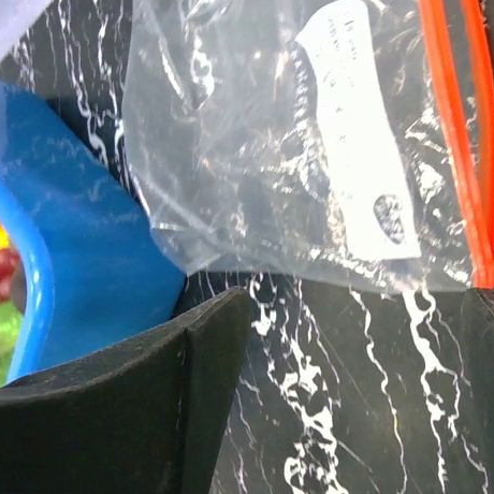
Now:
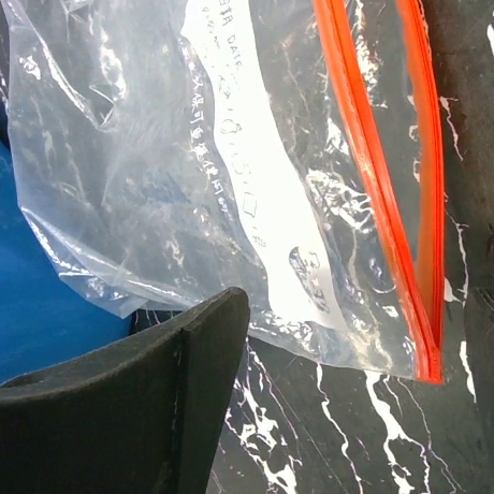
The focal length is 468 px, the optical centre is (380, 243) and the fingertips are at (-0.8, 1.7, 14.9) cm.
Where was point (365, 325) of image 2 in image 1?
[434, 251]
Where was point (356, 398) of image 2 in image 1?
[399, 339]
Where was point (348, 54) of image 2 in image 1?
[445, 55]
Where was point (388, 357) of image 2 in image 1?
[449, 275]
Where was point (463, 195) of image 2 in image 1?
out of view
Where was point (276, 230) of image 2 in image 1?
[366, 183]
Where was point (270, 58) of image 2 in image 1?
[382, 56]
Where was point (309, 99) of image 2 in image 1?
[408, 87]
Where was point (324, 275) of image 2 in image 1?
[405, 214]
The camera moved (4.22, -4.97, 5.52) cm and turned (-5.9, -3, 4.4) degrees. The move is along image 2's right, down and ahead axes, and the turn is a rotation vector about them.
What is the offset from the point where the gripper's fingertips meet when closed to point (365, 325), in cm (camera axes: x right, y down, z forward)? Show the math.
Same point in image 1: (434, 251)
Lens distortion: small
Without the rotation = (434, 251) rotated by (5.9, 3, -4.4) degrees = (458, 197)
Shift in y = 197 - 325 = -128 px
Pixels from centre = 197 - 243 = -46 px
Depth = (focal length · move down - pixels from centre · move ahead) / shift = (468 · (-4.97) - (-46) · 5.52) / (-128) = (-2325.96 - (-253.92)) / (-128) = -2072.04 / (-128) = 16.2 cm
Right of the camera = (x - centre x) · depth / focal length = (365 - 380) · 16.2 / 468 = -0.5 cm
Down from the camera = (y - centre y) · depth / focal length = (325 - 243) · 16.2 / 468 = 2.8 cm
From the fingertips = (right, down, depth) - fingertips = (-0.5, 2.8, 16.2) - (-0.8, 1.7, 14.9) = (0.3, 1.1, 1.3) cm
Would closing now pinch that exact spot? maybe
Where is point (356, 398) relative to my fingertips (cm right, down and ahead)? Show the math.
Same point in image 1: (399, 339)
Lens distortion: small
Without the rotation = (399, 339) rotated by (5.9, 3, -4.4) degrees = (429, 287)
Shift in y = 287 - 398 = -111 px
Pixels from centre = 287 - 243 = 44 px
Depth = (focal length · move down - pixels from centre · move ahead) / shift = (468 · (-4.97) - 44 · 5.52) / (-111) = (-2325.96 - 242.88) / (-111) = -2568.84 / (-111) = 23.1 cm
Right of the camera = (x - centre x) · depth / focal length = (356 - 380) · 23.1 / 468 = -1.2 cm
Down from the camera = (y - centre y) · depth / focal length = (398 - 243) · 23.1 / 468 = 7.7 cm
From the fingertips = (right, down, depth) - fingertips = (-1.2, 7.7, 23.1) - (-0.8, 1.7, 14.9) = (-0.4, 6.0, 8.2) cm
Would closing now pinch that exact spot? no
